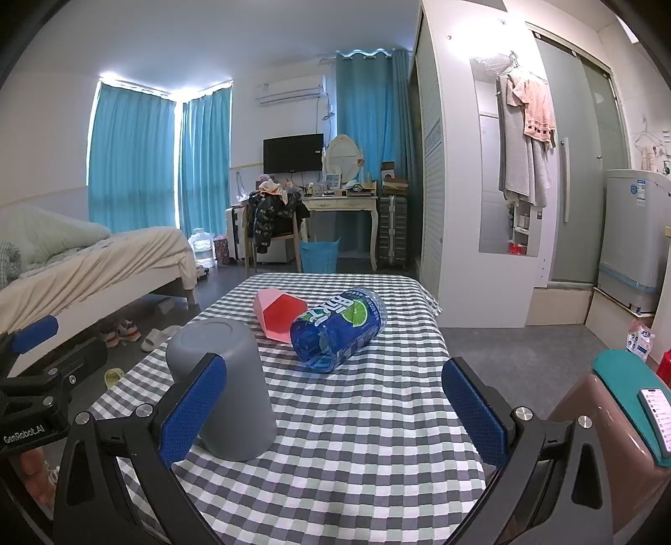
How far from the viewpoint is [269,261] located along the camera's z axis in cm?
278.5

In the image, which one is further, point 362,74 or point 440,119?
point 362,74

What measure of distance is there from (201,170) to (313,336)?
379.4 centimetres

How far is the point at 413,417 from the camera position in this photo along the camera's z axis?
0.20 m

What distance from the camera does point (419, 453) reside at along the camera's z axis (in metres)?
0.17

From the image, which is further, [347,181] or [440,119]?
[347,181]

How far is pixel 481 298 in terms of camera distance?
4.160 feet

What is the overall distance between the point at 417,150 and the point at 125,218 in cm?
351.2

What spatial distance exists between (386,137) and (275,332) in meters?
2.79

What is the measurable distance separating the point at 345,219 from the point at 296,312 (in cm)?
254.2

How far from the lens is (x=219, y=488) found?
0.13 meters

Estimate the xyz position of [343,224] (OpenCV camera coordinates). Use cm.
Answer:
(9.4, -62.9, 280.4)

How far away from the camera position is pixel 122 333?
1159mm

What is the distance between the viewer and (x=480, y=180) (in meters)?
1.08

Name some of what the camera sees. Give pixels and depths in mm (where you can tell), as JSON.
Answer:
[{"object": "phone", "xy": [658, 422]}, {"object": "blue bottle", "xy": [339, 328], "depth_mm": 270}]

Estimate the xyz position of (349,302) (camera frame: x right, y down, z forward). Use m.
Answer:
(0.017, 0.025, 0.300)

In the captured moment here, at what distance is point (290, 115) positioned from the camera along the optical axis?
2604mm
